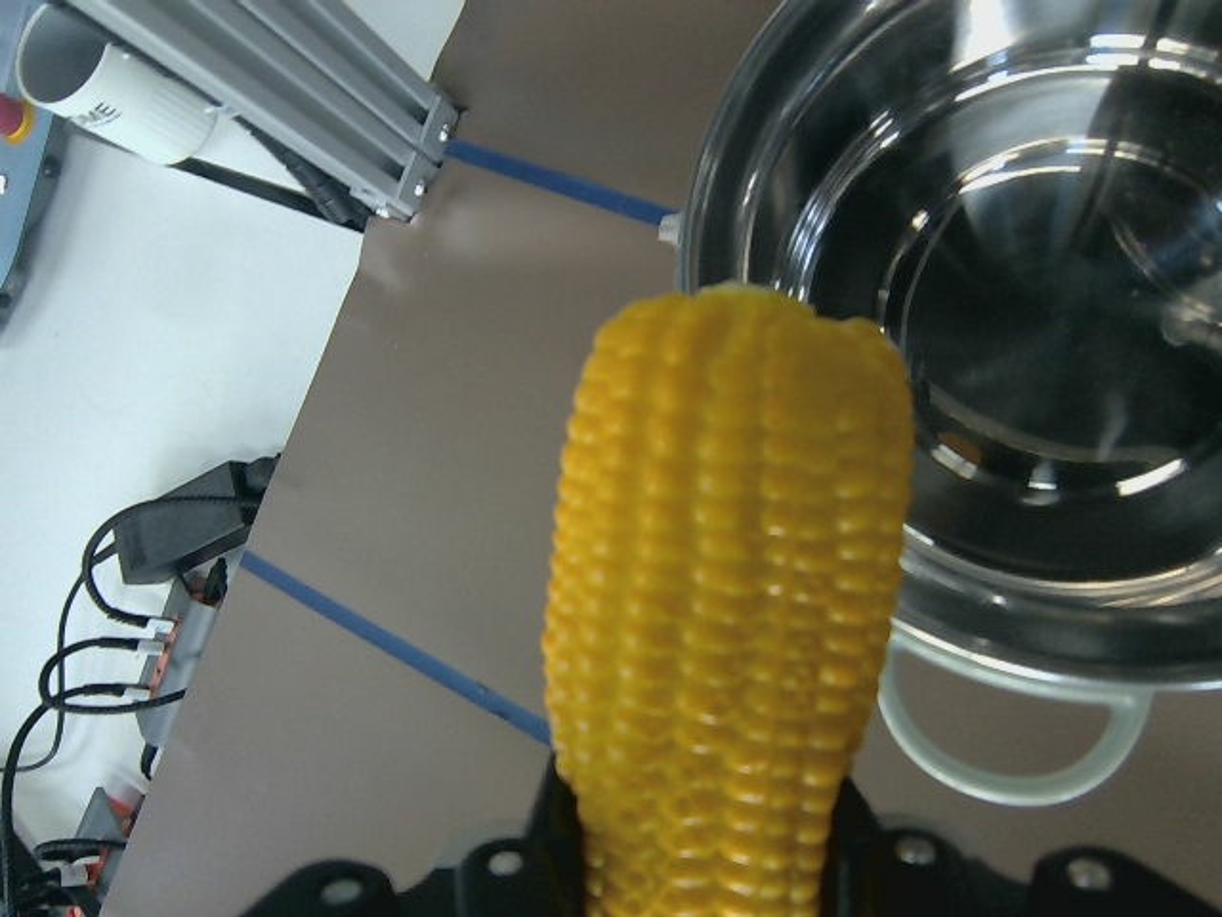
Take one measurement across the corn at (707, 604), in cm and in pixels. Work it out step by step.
Physical size ≈ 4.6 cm
Edge pixels: (550, 589), (889, 622)
Size in pixels = √((889 − 550)² + (622 − 589)²) = 341 px
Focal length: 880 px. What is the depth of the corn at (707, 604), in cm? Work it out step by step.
Depth = focal length × physical size ÷ size in pixels = 880 × 4.6 ÷ 341 = 11.9 cm
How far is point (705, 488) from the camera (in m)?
0.112
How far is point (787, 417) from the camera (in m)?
0.112
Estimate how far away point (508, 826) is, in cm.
41.4
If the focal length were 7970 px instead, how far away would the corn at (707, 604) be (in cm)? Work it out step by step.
Depth = focal length × physical size ÷ size in pixels = 7970 × 4.6 ÷ 341 = 107.5 cm
